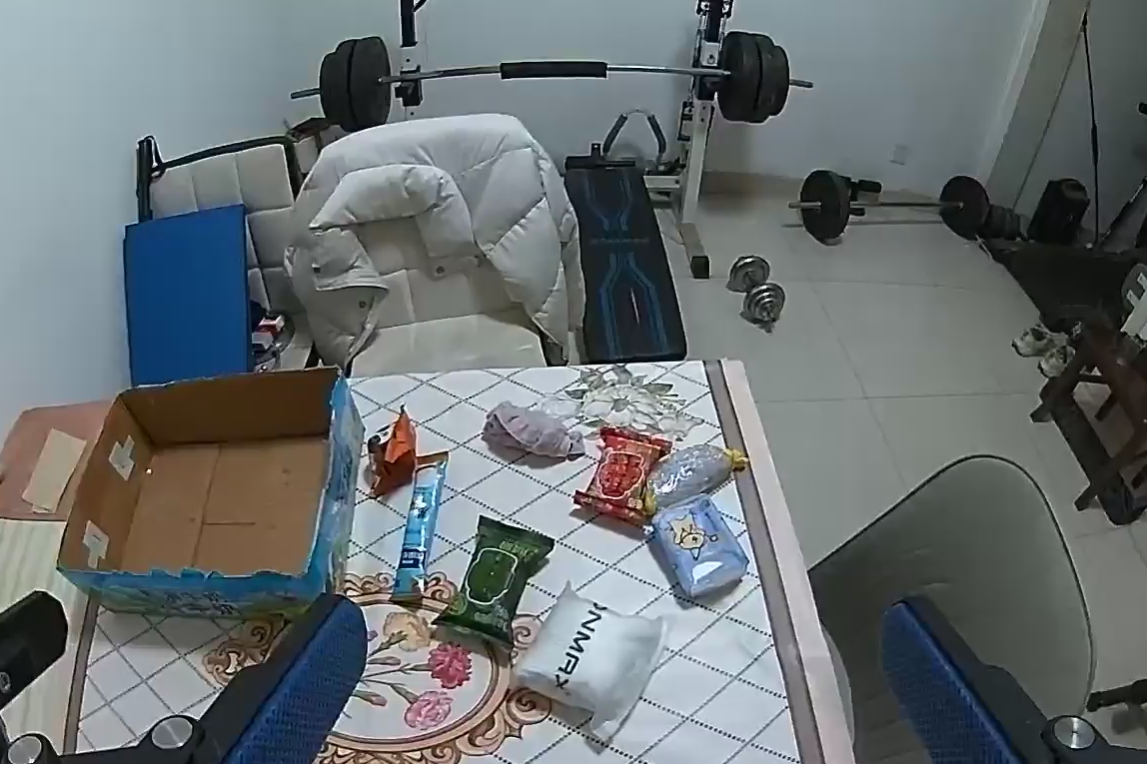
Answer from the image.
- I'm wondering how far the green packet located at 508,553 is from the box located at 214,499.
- Around 36.3 cm, point to point.
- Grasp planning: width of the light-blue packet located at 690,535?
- About 7.3 cm across.
